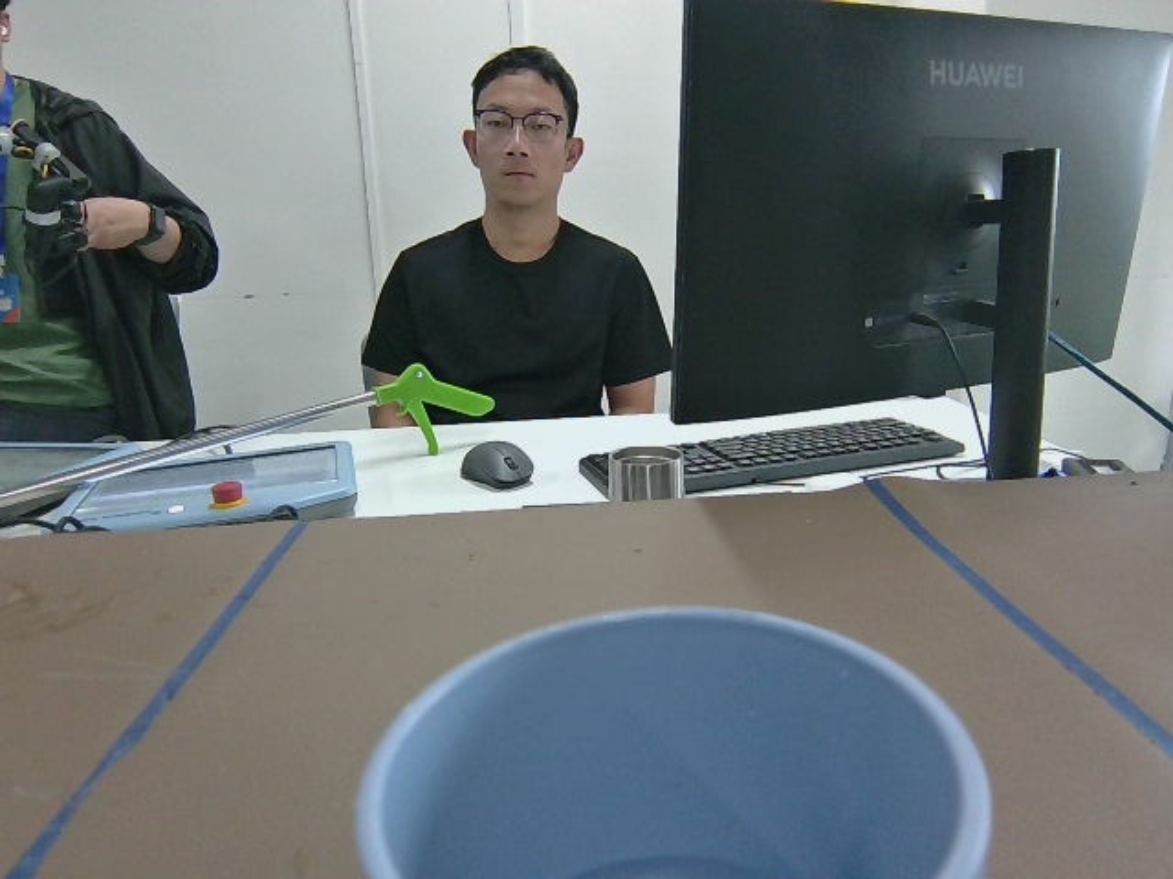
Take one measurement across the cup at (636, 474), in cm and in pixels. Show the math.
Real size ≈ 5.5 cm
Edge pixels: (609, 474), (682, 474)
Apparent size = 682 − 609 = 73 px
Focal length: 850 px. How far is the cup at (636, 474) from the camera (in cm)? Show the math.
Depth = focal length × real size ÷ apparent size = 850 × 5.5 ÷ 73 = 64.0 cm
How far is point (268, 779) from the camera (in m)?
0.315
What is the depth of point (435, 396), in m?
1.108
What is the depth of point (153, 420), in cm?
159.0
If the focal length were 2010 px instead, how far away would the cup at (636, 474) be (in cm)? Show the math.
Depth = focal length × real size ÷ apparent size = 2010 × 5.5 ÷ 73 = 151.4 cm
